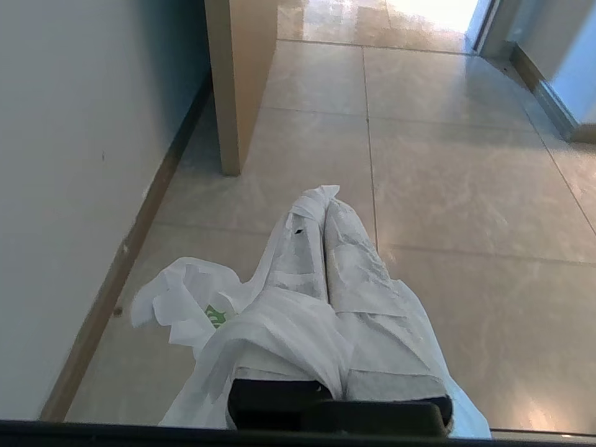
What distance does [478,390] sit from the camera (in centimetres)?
80.6

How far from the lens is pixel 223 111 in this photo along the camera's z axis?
41.21 inches

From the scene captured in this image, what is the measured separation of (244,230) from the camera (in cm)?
106.2

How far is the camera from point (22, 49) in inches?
21.47

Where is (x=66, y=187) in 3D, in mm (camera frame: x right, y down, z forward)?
(-406, -62, 684)

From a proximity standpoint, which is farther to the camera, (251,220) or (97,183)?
(251,220)

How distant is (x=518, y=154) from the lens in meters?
1.37

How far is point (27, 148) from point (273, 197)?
2.193 feet

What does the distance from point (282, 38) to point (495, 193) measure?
1249mm

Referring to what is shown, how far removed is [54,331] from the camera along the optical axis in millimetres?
683

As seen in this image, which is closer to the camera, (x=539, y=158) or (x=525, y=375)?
(x=525, y=375)

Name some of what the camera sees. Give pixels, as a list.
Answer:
- trash bag (256, 329)

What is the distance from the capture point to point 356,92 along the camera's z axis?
5.253ft

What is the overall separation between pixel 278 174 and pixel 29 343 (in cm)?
78.9

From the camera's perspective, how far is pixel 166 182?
1142mm

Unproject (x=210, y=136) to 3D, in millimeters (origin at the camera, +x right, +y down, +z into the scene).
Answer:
(-295, -292, 1338)

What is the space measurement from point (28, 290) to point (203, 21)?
1.15 m
